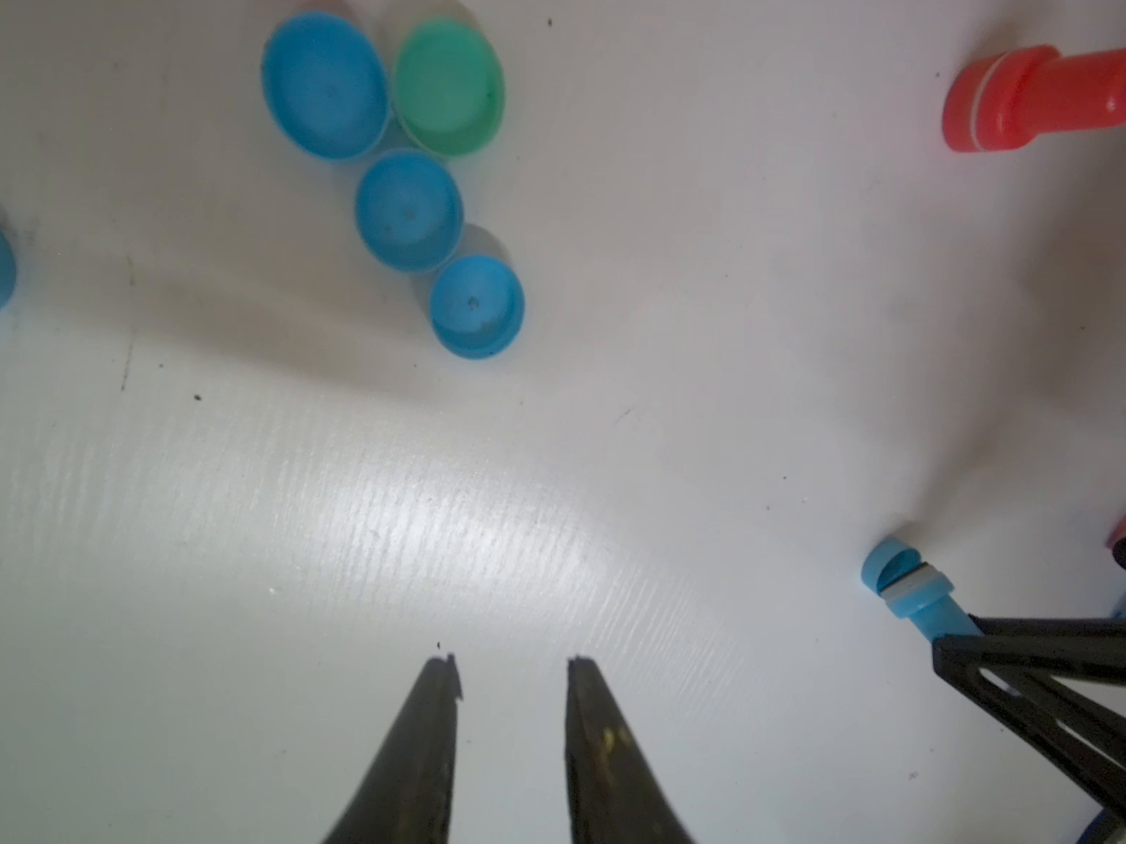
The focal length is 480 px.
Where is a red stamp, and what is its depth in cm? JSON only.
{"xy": [1050, 93], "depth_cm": 13.7}
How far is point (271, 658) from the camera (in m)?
0.15
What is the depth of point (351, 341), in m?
0.13
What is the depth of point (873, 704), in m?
0.27
